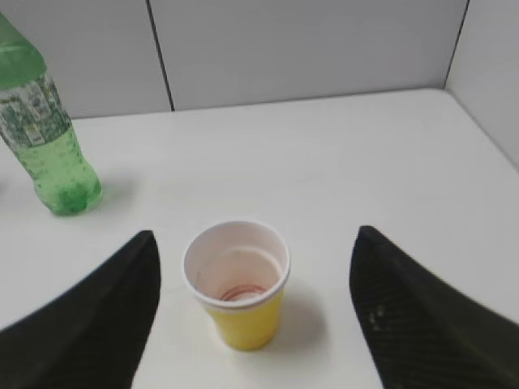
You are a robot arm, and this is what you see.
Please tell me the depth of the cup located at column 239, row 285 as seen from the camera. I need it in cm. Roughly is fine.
31
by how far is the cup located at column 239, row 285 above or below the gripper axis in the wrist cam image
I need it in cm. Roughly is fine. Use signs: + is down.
13
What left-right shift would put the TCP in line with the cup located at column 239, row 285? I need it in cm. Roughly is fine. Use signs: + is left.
1
